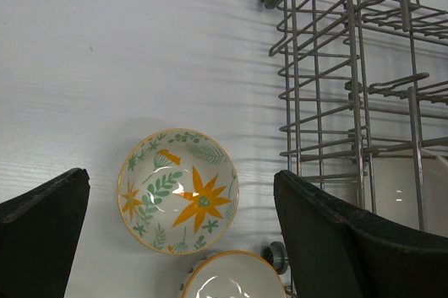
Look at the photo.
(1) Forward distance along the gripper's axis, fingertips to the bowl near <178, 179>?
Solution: 11.4 centimetres
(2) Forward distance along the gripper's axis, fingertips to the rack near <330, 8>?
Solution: 32.9 centimetres
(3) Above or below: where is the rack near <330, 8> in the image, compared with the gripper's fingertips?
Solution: above
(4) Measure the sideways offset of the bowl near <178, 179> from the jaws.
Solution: 1.2 centimetres to the left
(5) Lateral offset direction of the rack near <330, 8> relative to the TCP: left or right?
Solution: right
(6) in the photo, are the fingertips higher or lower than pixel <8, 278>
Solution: higher
